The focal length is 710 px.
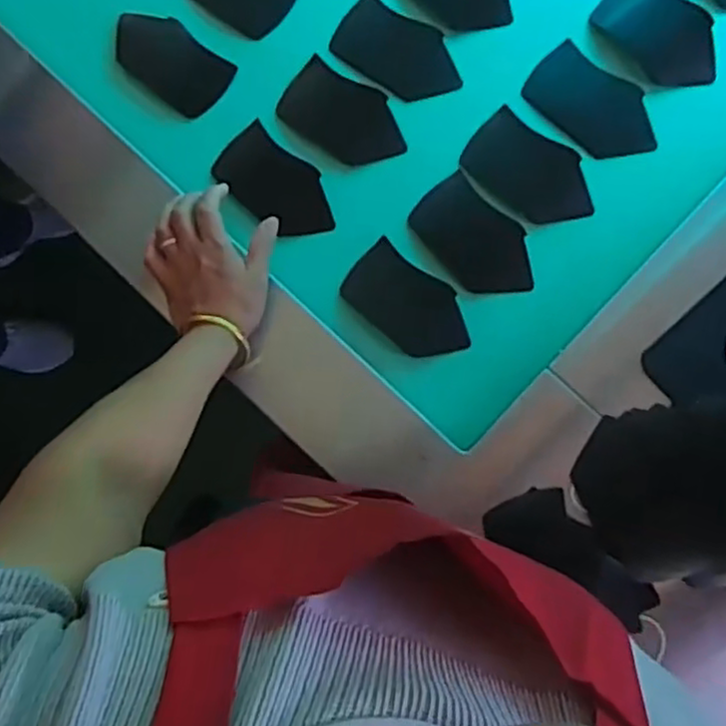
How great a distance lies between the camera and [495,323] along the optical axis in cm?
66.1

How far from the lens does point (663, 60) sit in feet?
2.24

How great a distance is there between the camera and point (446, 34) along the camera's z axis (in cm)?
69.1

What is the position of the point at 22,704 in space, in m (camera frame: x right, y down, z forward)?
(-0.103, 0.103, 0.213)

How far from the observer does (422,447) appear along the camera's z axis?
648mm

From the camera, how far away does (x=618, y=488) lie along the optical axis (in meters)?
0.62

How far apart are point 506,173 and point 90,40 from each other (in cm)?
42.9

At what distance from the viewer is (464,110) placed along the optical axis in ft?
2.27

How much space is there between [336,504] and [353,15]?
0.55m

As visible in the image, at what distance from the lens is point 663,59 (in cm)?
68.2

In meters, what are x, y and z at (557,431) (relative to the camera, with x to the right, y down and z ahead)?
(0.171, 0.060, 0.629)

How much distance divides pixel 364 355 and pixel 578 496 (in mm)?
226

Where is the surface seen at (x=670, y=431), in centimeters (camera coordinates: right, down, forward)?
(26.6, 5.9, 62.2)

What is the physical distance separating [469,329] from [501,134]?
192 mm

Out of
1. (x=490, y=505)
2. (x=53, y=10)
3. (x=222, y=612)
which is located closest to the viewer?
(x=222, y=612)

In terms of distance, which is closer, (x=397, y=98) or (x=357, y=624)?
(x=357, y=624)

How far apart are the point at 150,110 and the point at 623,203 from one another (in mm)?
462

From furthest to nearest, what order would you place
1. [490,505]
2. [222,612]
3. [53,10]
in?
[53,10] > [490,505] > [222,612]

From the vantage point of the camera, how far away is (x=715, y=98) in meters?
0.67

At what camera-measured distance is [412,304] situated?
66.6 cm

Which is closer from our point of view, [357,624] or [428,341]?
[357,624]

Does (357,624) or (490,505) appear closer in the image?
(357,624)

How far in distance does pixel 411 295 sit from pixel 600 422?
0.665ft
